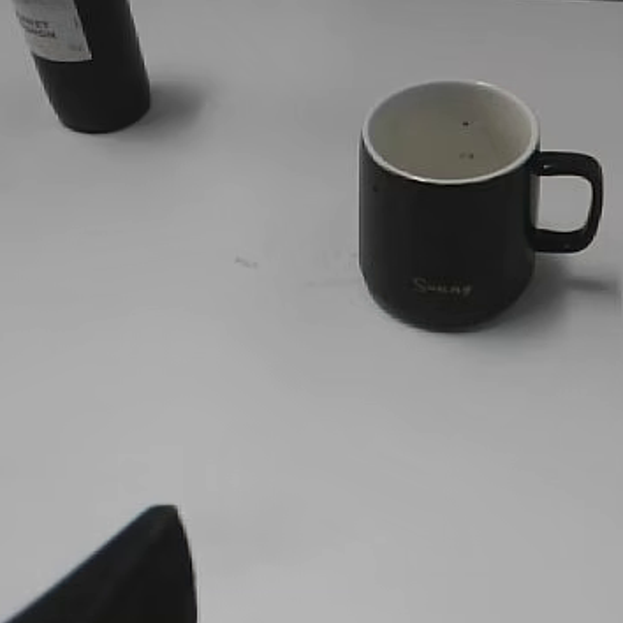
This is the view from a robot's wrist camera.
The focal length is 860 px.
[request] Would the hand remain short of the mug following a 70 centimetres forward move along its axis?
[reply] nope
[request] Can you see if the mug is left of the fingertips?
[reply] nope
